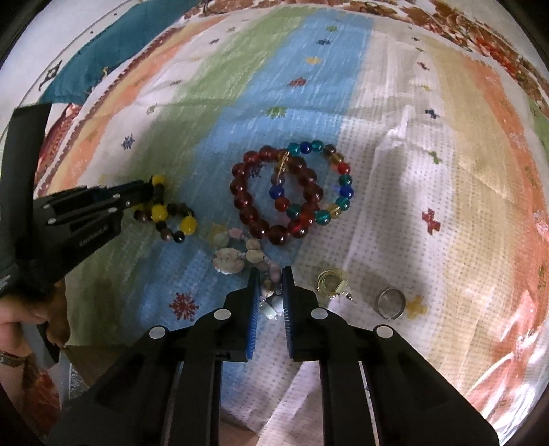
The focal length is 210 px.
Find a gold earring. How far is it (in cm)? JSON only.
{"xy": [331, 283], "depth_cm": 12.1}
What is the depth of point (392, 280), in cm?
11.2
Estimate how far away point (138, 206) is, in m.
0.166
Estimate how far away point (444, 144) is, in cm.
13.0
